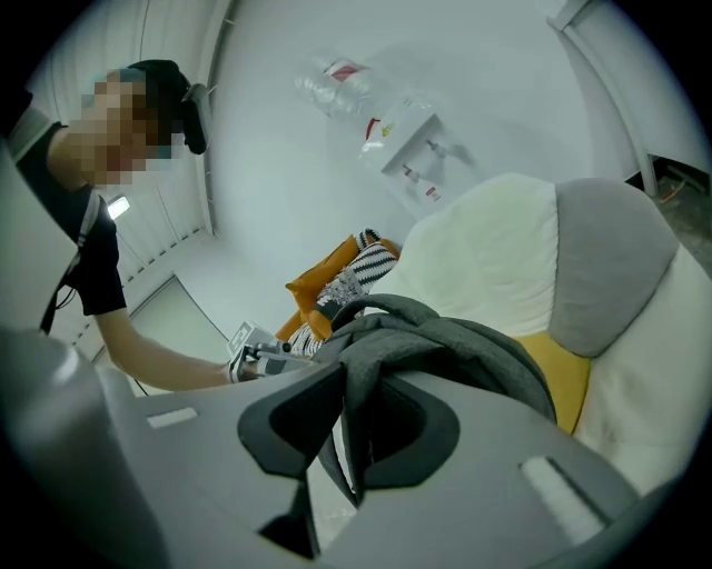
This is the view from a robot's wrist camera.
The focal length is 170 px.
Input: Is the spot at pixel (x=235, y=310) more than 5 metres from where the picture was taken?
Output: No.
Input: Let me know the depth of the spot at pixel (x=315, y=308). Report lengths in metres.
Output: 0.656 metres.
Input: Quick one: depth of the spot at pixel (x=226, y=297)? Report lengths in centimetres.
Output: 247.7 centimetres.
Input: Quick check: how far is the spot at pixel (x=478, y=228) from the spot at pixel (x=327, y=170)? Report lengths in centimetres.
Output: 95.3 centimetres.
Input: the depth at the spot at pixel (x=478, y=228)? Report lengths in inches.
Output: 12.8 inches.
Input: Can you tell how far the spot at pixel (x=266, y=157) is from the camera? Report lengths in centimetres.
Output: 108.3 centimetres.
